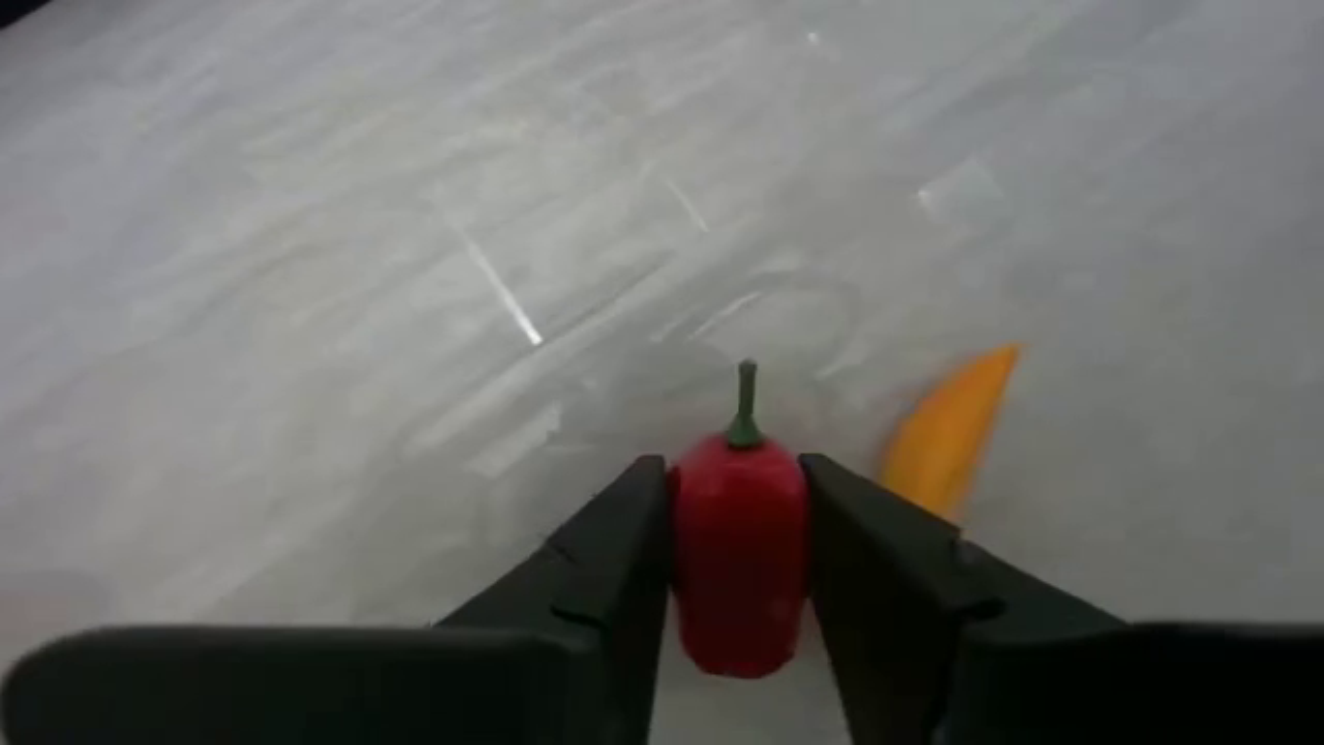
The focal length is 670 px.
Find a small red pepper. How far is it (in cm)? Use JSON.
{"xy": [737, 479], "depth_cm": 9.1}
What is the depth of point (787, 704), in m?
0.112
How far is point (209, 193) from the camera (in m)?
0.113
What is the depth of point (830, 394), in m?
0.115
